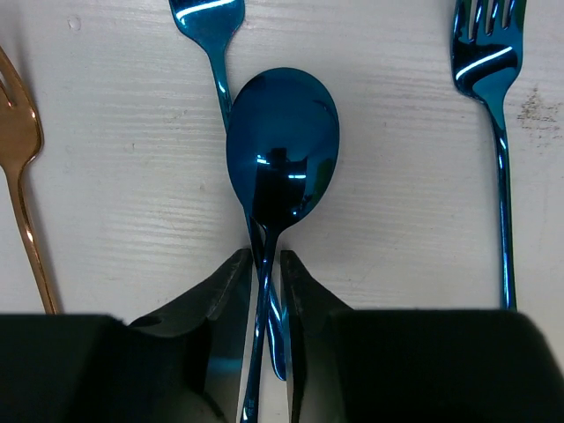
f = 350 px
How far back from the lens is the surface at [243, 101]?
4.5 inches

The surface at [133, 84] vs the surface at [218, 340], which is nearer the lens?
the surface at [218, 340]

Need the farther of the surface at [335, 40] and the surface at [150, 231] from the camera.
the surface at [150, 231]

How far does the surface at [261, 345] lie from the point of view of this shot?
6.4 inches

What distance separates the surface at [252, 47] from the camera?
4.5 inches

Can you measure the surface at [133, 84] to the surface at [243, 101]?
1.6 inches

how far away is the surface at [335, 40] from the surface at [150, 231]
4.0 inches

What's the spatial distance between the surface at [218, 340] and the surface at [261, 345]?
3.9 inches

